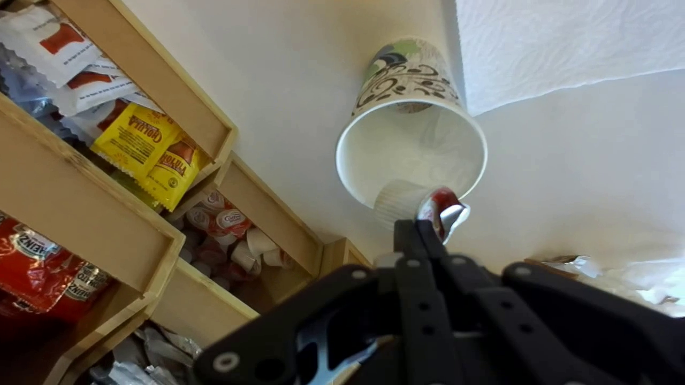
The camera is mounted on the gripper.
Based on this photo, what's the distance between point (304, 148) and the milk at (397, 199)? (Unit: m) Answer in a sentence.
The estimated distance from the milk at (397, 199) to point (304, 148) is 0.220 metres.
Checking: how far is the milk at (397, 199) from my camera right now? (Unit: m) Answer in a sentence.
As far as I can tell, the milk at (397, 199) is 0.181 metres from the camera.
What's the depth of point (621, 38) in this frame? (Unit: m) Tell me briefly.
Measured from the camera, point (621, 38) is 0.277 metres away.
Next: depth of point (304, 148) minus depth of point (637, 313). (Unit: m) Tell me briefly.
The extra depth of point (304, 148) over point (637, 313) is 0.285 metres.
